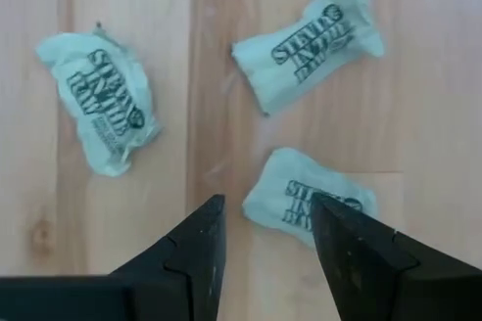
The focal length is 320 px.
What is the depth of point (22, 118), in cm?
11.0
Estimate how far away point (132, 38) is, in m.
0.114
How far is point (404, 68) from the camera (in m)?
0.131
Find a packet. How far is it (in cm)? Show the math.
Pixel: (288, 58)
Endpoints: (247, 76), (370, 11)
Apparent span = √((370 − 247)² + (76 − 11)²) = 139 px
Real span ≈ 5.1 cm
Depth = focal length × real span ÷ apparent span = 320 × 5.1 ÷ 139 = 11.7 cm
